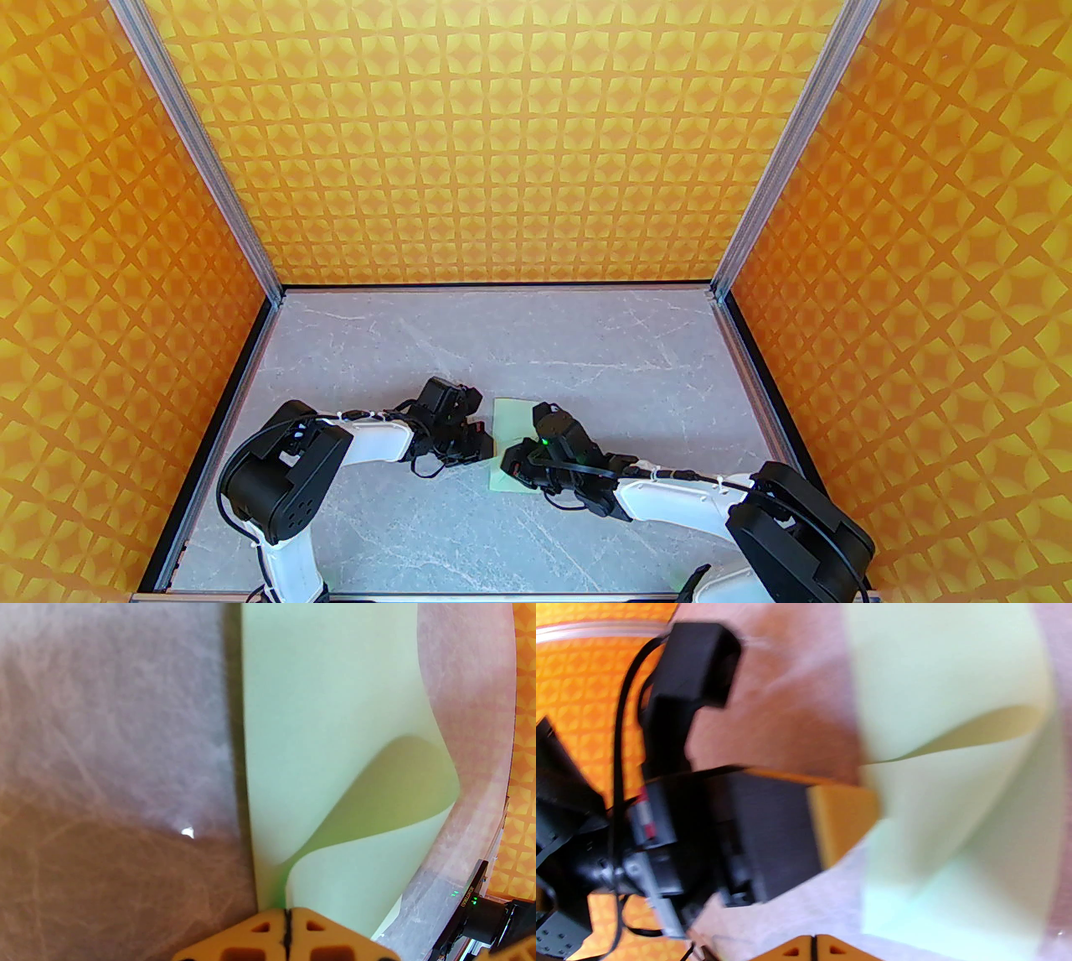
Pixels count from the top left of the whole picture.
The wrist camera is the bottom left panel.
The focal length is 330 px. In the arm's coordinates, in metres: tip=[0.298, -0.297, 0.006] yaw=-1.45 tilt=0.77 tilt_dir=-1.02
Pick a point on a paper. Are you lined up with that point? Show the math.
Paper: at (328, 661)
Where the gripper would land if lowered straight down: (258, 903)
Error right in the image ≈ 0.020 m
Error up in the image ≈ 0.070 m
Image right, in the arm's axes = (cos(yaw), sin(yaw)) = (cos(-1.45), sin(-1.45)) = (0.121, -0.993)
Image up, in the arm's axes = (-sin(yaw), cos(yaw)) = (0.993, 0.121)
Move = error right × image right + error up × image up = 0.020 × (0.121, -0.993) + 0.070 × (0.993, 0.121) = (0.072, -0.011) m
New position = tip + move = (0.298, -0.297) + (0.072, -0.011) = (0.370, -0.308) m
Length of the move = √(0.072² + (-0.011)²) = 0.073 m
Lined up (within 0.02 m)? 0.073 ≥ 0.02, so no
